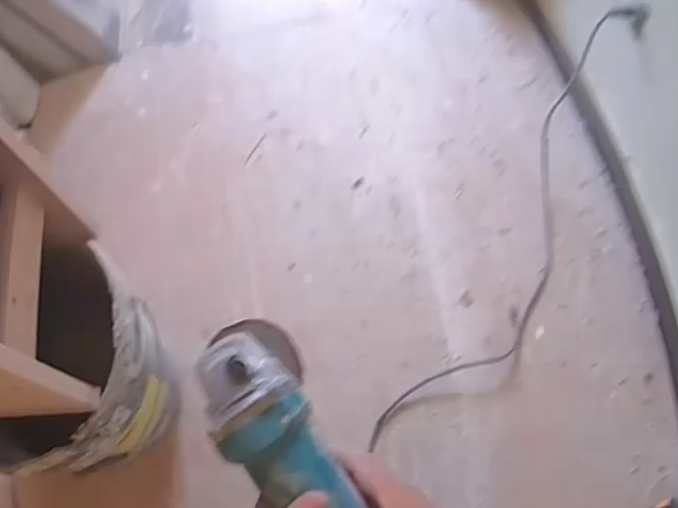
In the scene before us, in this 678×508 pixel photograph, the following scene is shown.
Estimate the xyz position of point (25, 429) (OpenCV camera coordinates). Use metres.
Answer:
(-0.473, 0.276, 0.774)

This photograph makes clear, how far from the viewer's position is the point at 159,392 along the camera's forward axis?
68.9 cm

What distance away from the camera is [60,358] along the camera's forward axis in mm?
537

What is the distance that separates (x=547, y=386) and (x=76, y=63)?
1105 mm

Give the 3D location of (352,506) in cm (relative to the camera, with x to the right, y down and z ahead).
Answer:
(1.5, 16.5, 36.1)

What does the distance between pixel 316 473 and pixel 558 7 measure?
3.290 ft

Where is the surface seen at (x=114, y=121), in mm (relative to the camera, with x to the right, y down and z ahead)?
(-442, -271, 1083)

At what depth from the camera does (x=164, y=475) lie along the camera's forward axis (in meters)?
0.753

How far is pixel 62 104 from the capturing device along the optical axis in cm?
111.5

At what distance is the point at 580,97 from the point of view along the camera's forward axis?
0.973 metres

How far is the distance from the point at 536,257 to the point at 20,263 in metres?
0.779

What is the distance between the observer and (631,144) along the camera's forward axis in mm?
906

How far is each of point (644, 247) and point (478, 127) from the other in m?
0.376

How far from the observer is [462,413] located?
2.813 feet

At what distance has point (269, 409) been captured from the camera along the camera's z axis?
364mm

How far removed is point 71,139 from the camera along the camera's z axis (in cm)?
106.6
